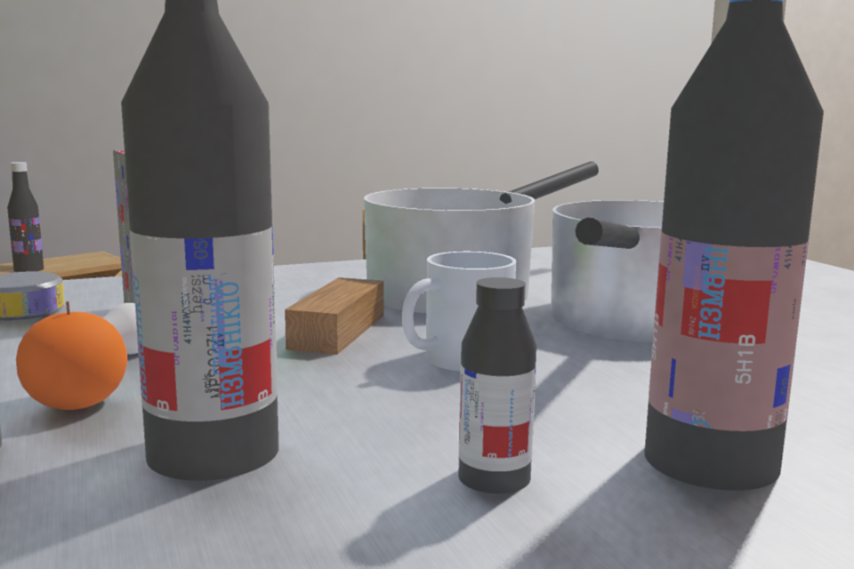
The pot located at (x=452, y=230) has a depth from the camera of 90.2 cm.
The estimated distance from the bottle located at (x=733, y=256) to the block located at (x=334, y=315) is 38.8 cm.
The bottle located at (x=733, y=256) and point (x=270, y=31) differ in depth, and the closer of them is the bottle located at (x=733, y=256).
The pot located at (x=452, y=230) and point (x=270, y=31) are 240.6 cm apart.
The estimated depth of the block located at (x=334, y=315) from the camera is 77.6 cm.
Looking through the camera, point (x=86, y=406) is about 64.0 cm away.
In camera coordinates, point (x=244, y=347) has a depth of 52.5 cm.
